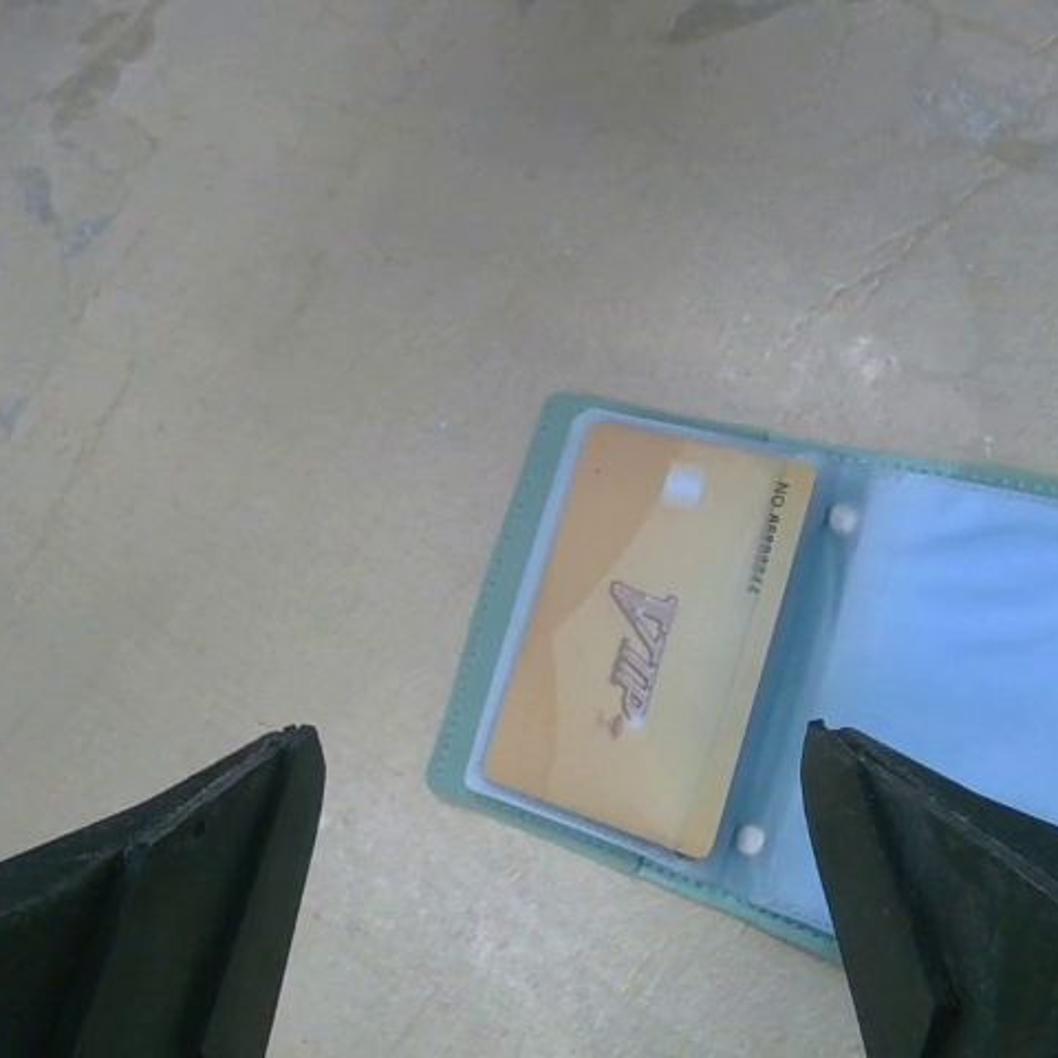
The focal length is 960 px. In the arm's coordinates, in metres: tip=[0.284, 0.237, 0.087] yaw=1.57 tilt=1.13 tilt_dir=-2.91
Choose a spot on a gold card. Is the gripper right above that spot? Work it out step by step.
Gold card: pixel (631, 688)
Where the gripper would land: (687, 803)
Offset right in the image: about -0.010 m
Offset up in the image: about 0.024 m
Image right, in the arm's axes = (cos(yaw), sin(yaw)) = (cos(1.57), sin(1.57)) = (0.001, 1.000)
Image up, in the arm's axes = (-sin(yaw), cos(yaw)) = (-1.000, 0.001)
Move = offset right * image right + offset up * image up = -0.010 * (0.001, 1.000) + 0.024 * (-1.000, 0.001) = (-0.024, -0.010) m
Goal = tip + move = (0.284, 0.237) + (-0.024, -0.010) = (0.260, 0.227) m
Length of the move = sqrt((-0.024)^2 + (-0.010)^2) = 0.026 m
Lined up (within 0.02 m)? 0.026 >= 0.02, so no
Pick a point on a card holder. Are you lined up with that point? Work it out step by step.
Card holder: pixel (1021, 627)
Where the gripper would land: (687, 803)
Offset right in the image: about 0.069 m
Offset up in the image: about 0.030 m
Image right, in the arm's axes = (cos(yaw), sin(yaw)) = (cos(1.57), sin(1.57)) = (0.001, 1.000)
Image up, in the arm's axes = (-sin(yaw), cos(yaw)) = (-1.000, 0.001)
Move = offset right * image right + offset up * image up = 0.069 * (0.001, 1.000) + 0.030 * (-1.000, 0.001) = (-0.030, 0.069) m
Goal = tip + move = (0.284, 0.237) + (-0.030, 0.069) = (0.254, 0.306) m
Length of the move = sqrt((-0.030)^2 + 0.069^2) = 0.075 m
Lined up (within 0.02 m)? 0.075 >= 0.02, so no
